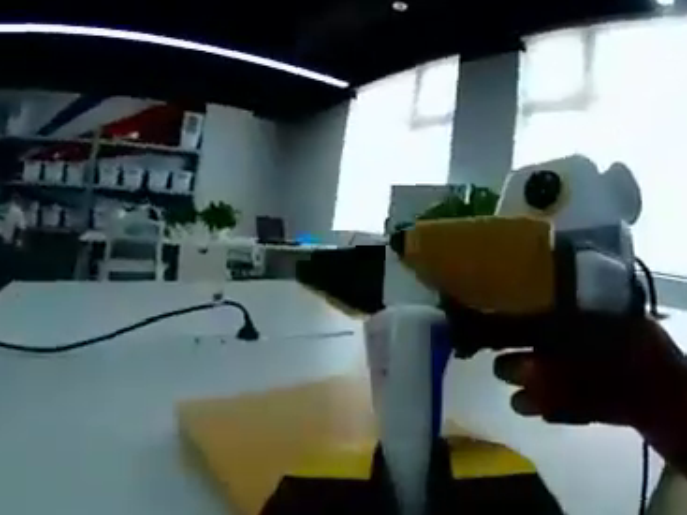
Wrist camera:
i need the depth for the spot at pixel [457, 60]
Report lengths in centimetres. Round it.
335 centimetres
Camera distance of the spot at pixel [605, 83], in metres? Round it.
2.16 metres
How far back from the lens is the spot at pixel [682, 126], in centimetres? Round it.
170 centimetres
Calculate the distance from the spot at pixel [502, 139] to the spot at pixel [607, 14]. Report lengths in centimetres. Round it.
142 centimetres
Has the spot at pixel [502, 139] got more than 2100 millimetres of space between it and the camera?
Yes
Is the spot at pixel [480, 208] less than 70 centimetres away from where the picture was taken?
No
